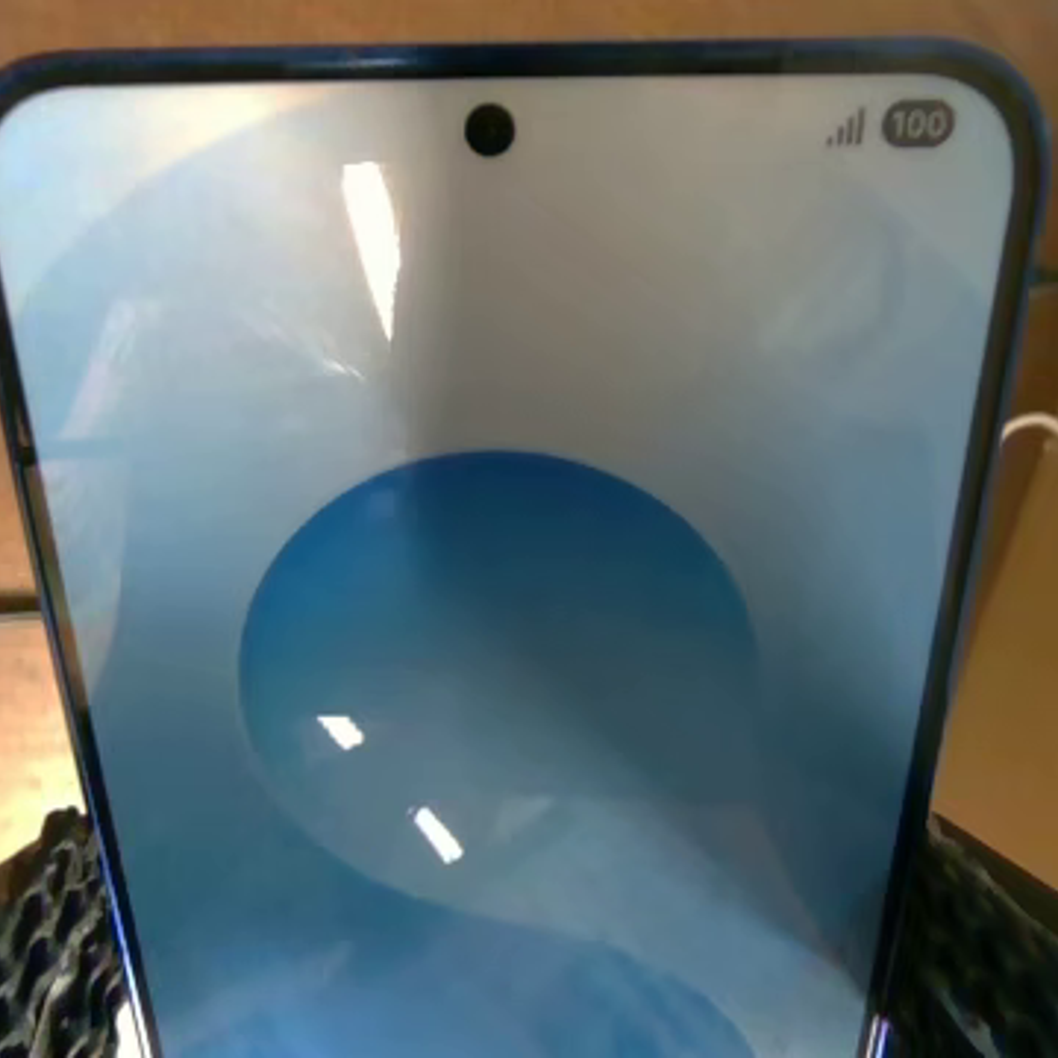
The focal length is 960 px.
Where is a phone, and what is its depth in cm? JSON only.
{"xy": [501, 336], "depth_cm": 7.1}
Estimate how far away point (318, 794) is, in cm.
8.5
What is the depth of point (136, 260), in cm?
7.0
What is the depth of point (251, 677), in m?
0.08
